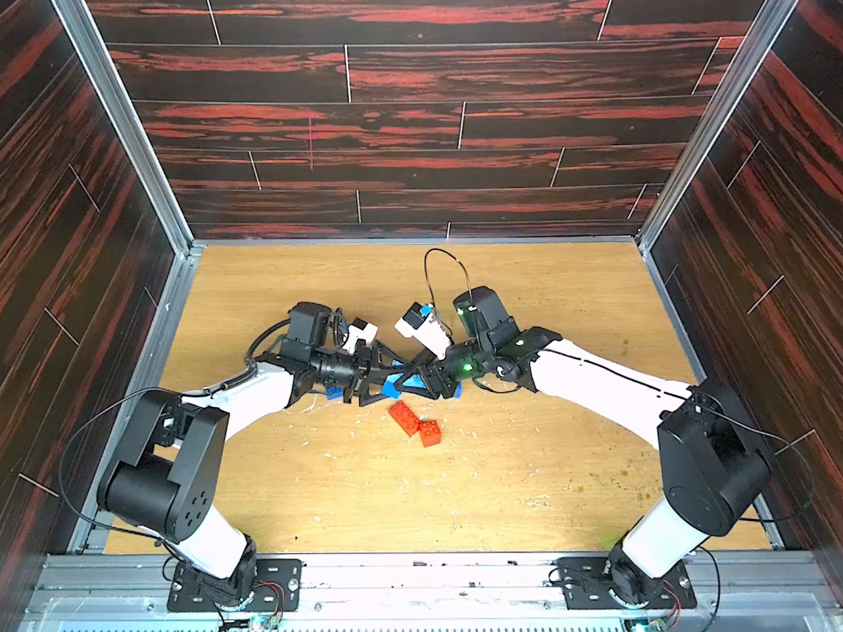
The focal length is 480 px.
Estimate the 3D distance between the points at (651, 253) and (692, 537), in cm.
88.6
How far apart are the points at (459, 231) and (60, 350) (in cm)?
87.6
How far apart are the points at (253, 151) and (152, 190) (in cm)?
26.4
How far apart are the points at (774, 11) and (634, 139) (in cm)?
28.6
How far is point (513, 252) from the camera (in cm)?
120.5
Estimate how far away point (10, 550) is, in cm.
70.4
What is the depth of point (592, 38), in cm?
85.8
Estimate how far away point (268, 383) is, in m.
0.620
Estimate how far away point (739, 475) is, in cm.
46.8
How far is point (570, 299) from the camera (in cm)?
111.8
